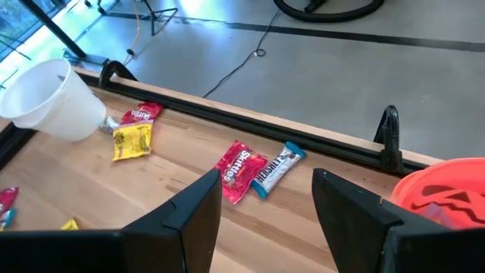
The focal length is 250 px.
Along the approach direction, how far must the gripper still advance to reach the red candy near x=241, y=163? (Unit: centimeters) Still 25 cm.
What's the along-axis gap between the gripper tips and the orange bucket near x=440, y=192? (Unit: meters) Close to 0.12 m.
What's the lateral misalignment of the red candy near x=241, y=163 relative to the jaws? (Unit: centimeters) 2 cm left or so.
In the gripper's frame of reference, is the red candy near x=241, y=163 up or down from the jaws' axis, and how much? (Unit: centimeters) It's 12 cm down in the gripper's frame.
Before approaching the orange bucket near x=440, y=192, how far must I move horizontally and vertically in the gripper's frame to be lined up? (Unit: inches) Move 7 in right and 3 in down.
